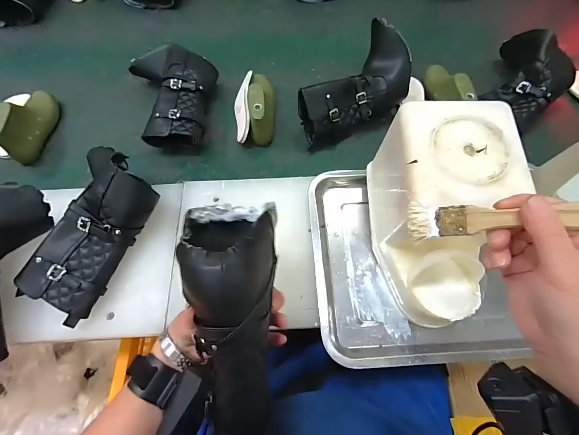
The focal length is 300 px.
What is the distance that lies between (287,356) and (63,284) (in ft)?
1.099

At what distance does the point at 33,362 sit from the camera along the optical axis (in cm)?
66.5

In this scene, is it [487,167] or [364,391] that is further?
[364,391]

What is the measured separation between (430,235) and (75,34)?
3.299 ft

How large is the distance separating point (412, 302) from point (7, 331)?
0.540 metres

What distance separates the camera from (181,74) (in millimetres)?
601

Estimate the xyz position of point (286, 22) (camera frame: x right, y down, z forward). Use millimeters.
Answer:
(-9, -507, 784)

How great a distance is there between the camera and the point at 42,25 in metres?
0.815

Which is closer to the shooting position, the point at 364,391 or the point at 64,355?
the point at 364,391

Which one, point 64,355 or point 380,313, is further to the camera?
point 64,355

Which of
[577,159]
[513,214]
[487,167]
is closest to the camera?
[513,214]

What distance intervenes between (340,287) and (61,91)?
74.2 centimetres

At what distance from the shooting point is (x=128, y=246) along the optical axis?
45.8 cm

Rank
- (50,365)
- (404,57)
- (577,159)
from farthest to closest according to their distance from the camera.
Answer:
1. (50,365)
2. (404,57)
3. (577,159)

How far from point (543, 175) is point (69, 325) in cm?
66.1

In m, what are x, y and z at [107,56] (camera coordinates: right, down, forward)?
(-0.447, -0.394, 0.735)

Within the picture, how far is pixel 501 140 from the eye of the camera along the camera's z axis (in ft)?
1.073

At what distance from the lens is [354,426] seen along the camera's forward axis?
1.174ft

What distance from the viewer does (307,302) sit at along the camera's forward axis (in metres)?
0.428

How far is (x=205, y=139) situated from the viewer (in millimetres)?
614

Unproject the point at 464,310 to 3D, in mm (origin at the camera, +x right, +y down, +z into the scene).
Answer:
(216, 114, 370)

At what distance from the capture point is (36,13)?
0.801 meters

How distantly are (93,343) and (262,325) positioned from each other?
0.724m
